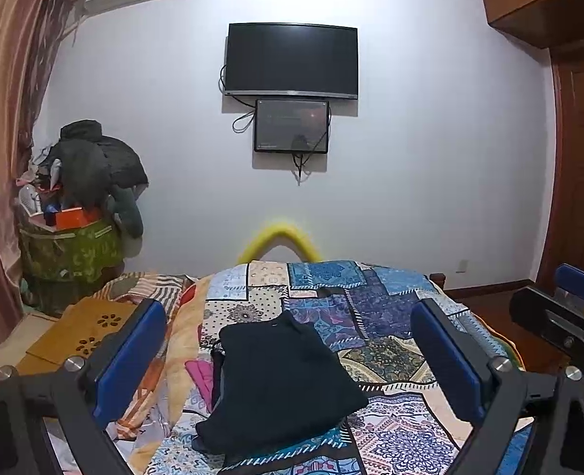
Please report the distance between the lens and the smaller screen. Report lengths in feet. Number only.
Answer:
4.9
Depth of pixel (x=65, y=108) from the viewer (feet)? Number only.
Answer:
4.6
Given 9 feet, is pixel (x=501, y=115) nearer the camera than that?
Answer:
Yes
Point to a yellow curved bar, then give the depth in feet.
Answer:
(x=278, y=229), 5.5 feet
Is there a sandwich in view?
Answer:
No
